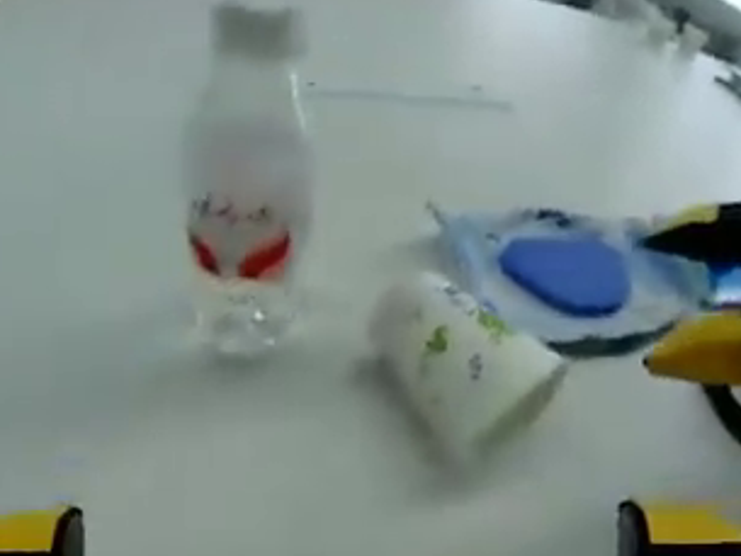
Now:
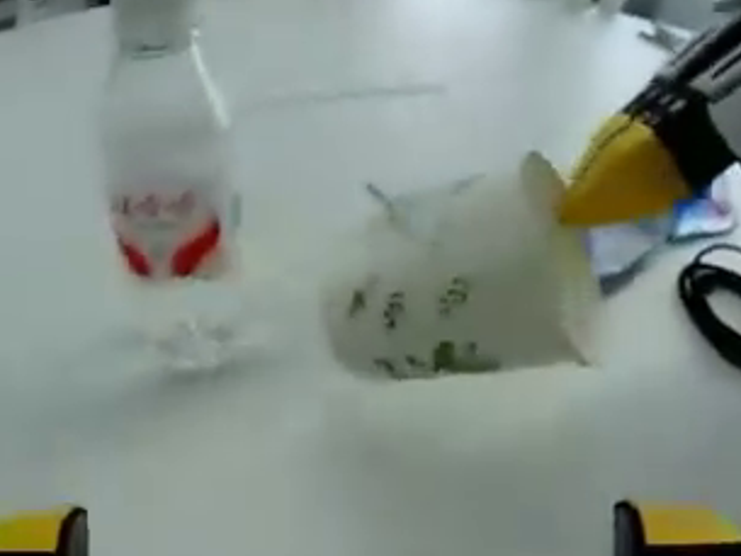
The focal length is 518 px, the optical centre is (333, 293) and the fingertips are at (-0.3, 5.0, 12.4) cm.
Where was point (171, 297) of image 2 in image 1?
[232, 291]
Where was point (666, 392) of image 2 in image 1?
[675, 450]
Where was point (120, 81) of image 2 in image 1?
[213, 97]
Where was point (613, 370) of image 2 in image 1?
[627, 421]
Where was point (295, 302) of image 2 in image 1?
[346, 306]
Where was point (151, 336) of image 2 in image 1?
[203, 317]
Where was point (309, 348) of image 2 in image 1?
[354, 352]
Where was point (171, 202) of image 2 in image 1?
[248, 215]
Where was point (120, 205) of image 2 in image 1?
[198, 205]
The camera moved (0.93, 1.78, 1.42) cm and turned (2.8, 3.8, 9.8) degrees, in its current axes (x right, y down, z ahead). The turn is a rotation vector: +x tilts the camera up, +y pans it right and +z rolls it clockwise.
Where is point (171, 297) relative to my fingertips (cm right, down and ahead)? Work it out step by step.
In image 1: (232, 291)
Lens distortion: small
Corrected for the turn = (232, 291) rotated by (-2.8, -3.8, -9.8) degrees = (199, 337)
Parallax in y = 337 - 297 = 40 px
Pixels from centre = 337 - 293 = 44 px
Depth = (focal length * move down - pixels from centre * move ahead) / parallax = (518 * 1.78 - 44 * 1.42) / 40 = (922.04 - 62.48) / 40 = 859.56 / 40 = 21.5 cm
Right of the camera: about -7.0 cm
Down from the camera: about 0.2 cm
From the fingertips = (right, down, depth) - fingertips = (-7.0, 0.2, 21.5) - (-0.3, 5.0, 12.4) = (-6.7, -4.8, 9.1) cm
If I closed now, would that point be between the fingertips? no
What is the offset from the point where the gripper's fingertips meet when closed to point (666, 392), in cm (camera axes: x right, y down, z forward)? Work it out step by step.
In image 1: (675, 450)
Lens distortion: too large to triangulate
Depth by eye: about 24.9 cm
Right of the camera: about 19.2 cm
Down from the camera: about 5.7 cm
From the fingertips = (right, down, depth) - fingertips = (19.2, 5.7, 24.9) - (-0.3, 5.0, 12.4) = (19.5, 0.7, 12.5) cm
If I closed now, would that point be between the fingertips? no
